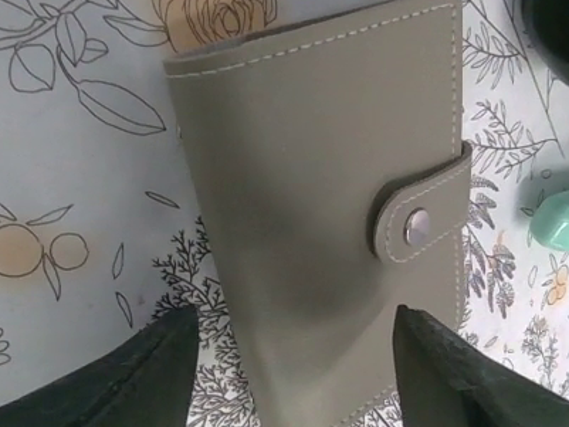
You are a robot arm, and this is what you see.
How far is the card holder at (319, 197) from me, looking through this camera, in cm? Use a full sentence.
The card holder at (319, 197) is at a depth of 13.8 centimetres.
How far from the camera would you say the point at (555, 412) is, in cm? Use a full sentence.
The point at (555, 412) sits 8.1 centimetres from the camera.
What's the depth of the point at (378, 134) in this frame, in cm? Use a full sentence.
The point at (378, 134) sits 14.2 centimetres from the camera.
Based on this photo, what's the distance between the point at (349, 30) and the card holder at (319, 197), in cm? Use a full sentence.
In the real scene, the point at (349, 30) and the card holder at (319, 197) are separated by 3.6 centimetres, point to point.
